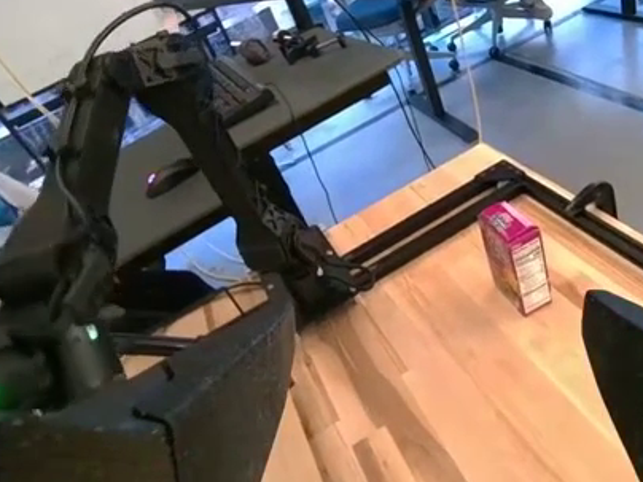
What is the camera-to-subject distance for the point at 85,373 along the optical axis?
1.318ft

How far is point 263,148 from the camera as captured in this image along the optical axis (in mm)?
1042

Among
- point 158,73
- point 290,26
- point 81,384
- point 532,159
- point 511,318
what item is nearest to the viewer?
point 81,384

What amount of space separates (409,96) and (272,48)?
208.2cm

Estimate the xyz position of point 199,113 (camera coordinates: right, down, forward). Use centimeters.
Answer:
(-12.9, -13.8, 57.4)

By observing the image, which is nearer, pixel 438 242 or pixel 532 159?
pixel 438 242

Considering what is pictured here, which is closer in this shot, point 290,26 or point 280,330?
point 280,330

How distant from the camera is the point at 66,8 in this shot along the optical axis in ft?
9.52

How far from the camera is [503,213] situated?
1.910 ft

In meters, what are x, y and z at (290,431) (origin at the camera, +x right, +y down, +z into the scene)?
(-0.032, 0.213, 0.591)

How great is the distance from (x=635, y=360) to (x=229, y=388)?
0.07m

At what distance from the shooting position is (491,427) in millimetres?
531

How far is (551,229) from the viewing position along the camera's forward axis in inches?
27.78

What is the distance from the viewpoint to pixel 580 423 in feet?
1.61

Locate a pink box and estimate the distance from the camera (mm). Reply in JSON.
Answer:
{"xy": [518, 256], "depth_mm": 560}

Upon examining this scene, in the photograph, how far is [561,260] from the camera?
0.66 meters

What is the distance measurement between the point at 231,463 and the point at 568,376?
547 mm

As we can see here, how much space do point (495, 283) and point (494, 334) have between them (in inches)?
3.04
